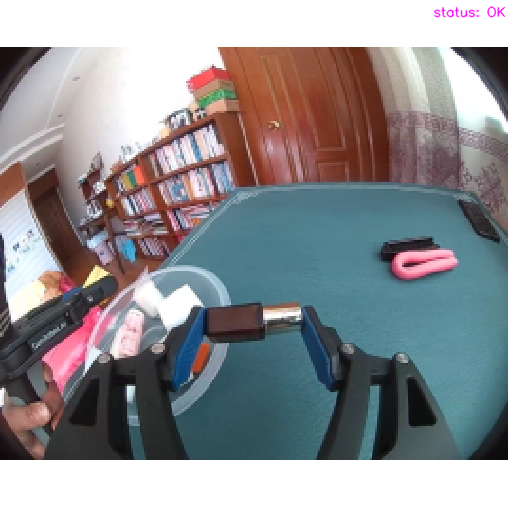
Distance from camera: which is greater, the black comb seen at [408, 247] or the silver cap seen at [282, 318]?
The black comb.
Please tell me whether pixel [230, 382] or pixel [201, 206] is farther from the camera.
Pixel [201, 206].
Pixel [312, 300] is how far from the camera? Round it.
Approx. 0.21 m.
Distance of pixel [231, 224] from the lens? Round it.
Approx. 0.41 m.
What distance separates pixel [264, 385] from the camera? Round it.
Approx. 0.15 m.
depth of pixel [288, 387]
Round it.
Approx. 0.14 m.
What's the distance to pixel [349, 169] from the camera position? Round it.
Approx. 0.94 m.
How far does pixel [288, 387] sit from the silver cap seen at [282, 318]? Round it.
Approx. 0.08 m.
